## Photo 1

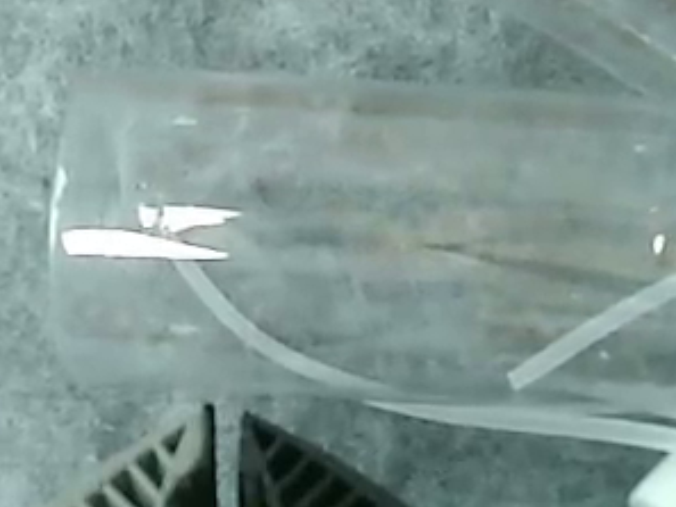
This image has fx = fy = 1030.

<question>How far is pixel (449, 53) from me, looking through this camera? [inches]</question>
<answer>roughly 6.6 inches</answer>
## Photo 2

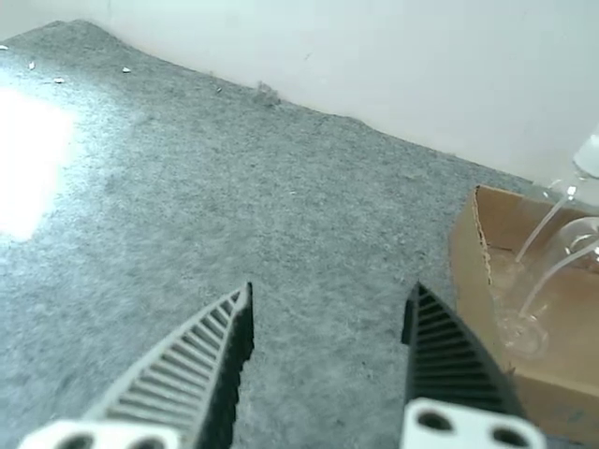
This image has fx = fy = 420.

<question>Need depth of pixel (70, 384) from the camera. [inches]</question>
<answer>roughly 8.7 inches</answer>
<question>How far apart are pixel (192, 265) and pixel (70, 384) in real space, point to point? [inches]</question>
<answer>roughly 3.9 inches</answer>
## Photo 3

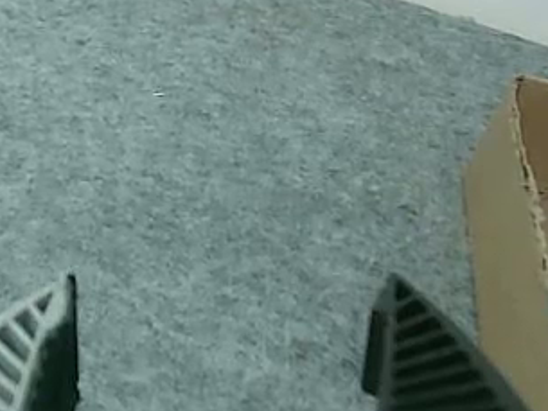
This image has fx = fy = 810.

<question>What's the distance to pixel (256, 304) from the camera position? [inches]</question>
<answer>roughly 11.2 inches</answer>
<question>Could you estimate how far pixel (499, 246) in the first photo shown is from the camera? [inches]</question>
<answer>roughly 6.0 inches</answer>
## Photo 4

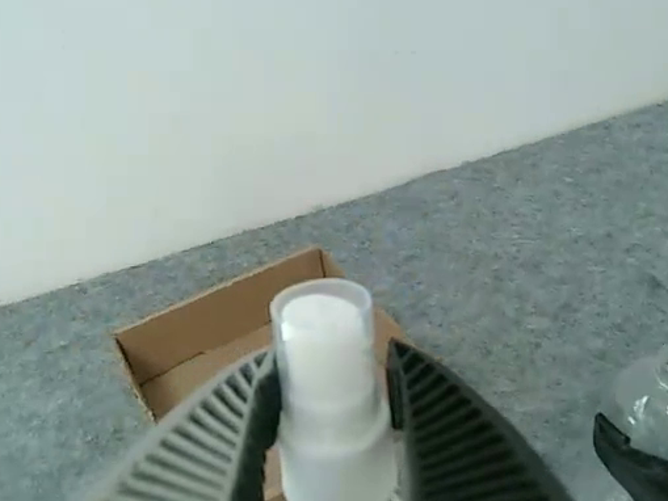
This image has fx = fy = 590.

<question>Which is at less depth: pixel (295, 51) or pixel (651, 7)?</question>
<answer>pixel (295, 51)</answer>
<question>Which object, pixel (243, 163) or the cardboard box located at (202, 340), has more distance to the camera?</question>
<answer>pixel (243, 163)</answer>
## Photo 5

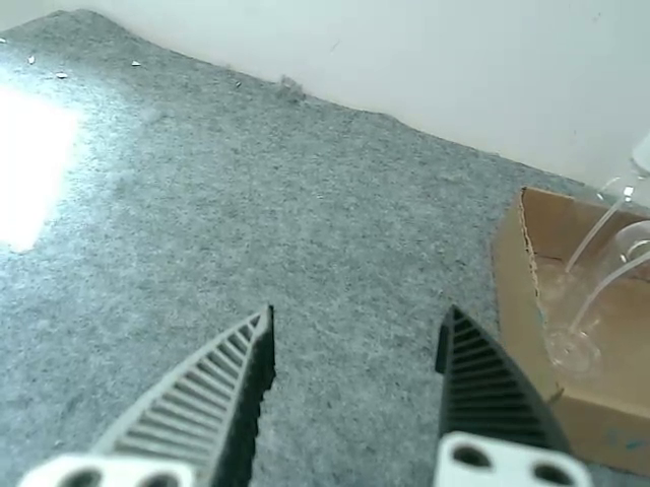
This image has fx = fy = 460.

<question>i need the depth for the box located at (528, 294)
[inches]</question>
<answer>roughly 10.1 inches</answer>
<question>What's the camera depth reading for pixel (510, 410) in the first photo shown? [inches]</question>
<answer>roughly 6.0 inches</answer>
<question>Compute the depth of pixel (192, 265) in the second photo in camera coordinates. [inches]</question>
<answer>roughly 11.3 inches</answer>
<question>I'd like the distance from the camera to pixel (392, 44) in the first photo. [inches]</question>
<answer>roughly 6.6 inches</answer>
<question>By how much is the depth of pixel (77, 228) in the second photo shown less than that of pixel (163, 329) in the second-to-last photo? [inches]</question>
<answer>5.7 inches</answer>
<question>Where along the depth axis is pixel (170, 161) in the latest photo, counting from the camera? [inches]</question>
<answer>roughly 14.1 inches</answer>
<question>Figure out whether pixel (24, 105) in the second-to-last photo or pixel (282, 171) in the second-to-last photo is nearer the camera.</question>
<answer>pixel (24, 105) in the second-to-last photo</answer>
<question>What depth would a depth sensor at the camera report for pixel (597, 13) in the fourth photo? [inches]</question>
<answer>roughly 23.7 inches</answer>
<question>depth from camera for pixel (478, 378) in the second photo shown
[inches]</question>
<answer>roughly 3.5 inches</answer>
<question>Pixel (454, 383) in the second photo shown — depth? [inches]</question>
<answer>roughly 3.4 inches</answer>
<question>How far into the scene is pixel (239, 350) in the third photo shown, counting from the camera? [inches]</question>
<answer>roughly 10.6 inches</answer>
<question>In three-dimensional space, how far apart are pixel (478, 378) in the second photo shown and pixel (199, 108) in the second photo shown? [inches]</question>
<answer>roughly 15.7 inches</answer>
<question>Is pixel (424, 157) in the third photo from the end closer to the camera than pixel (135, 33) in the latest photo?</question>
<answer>yes</answer>
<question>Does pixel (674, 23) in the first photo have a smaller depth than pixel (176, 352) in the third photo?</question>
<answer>yes</answer>
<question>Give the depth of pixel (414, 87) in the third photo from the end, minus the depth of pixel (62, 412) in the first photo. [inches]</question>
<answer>9.3 inches</answer>
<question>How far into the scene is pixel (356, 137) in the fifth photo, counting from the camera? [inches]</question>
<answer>roughly 16.5 inches</answer>
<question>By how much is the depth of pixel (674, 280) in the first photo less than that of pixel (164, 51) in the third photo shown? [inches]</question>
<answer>8.7 inches</answer>
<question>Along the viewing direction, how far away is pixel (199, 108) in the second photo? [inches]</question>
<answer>roughly 16.9 inches</answer>
